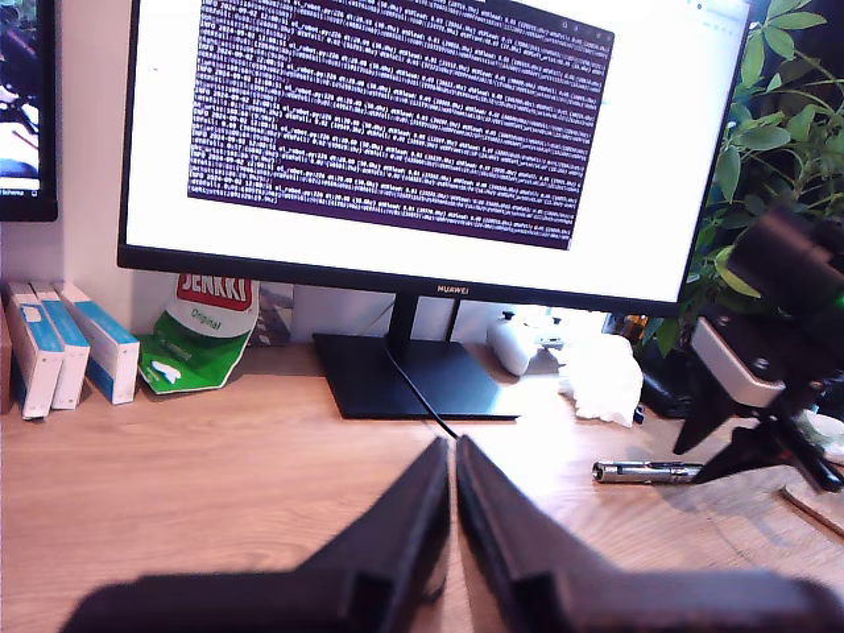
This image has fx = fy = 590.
Suppose a sheet of paper hides the photo's right half. Would most of the white tissue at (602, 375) be hidden?

Yes

Which of the plant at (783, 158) or the white tissue would a wiper moving upward from the image's bottom border reach sooner?

The white tissue

To tow the plant further from the centre of the photo, which side of it should the rope be tied to, left or right?

Right

To grab the white tissue from the side while staying clear of the plant, approach from its left or right side, camera's view?

Left

